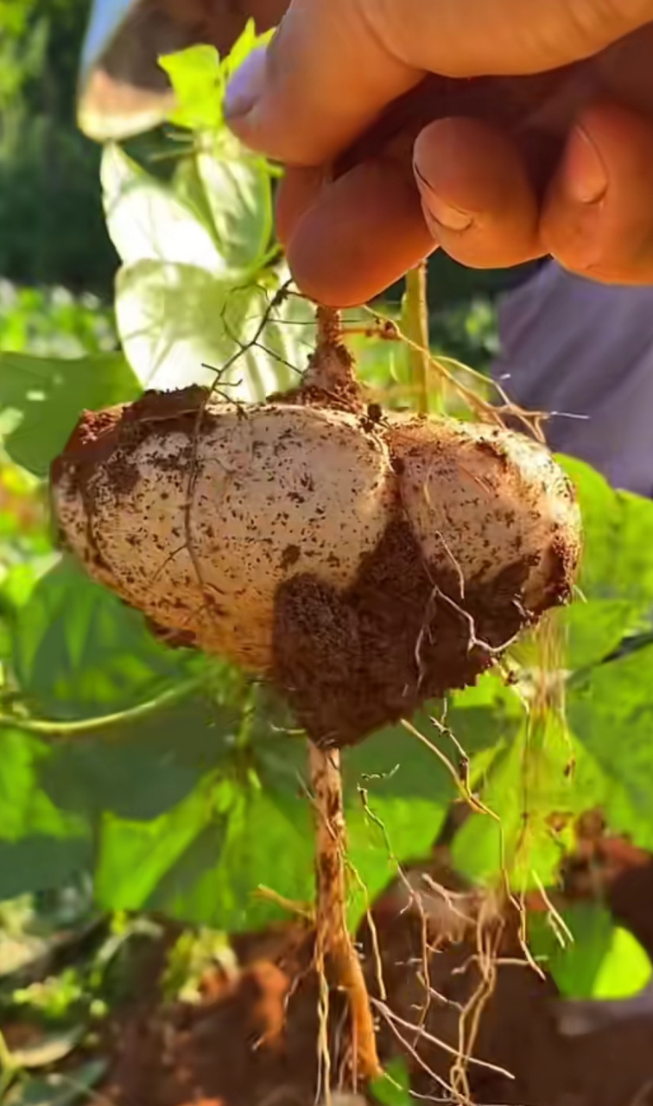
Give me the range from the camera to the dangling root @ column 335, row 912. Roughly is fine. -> Approx. 12 inches
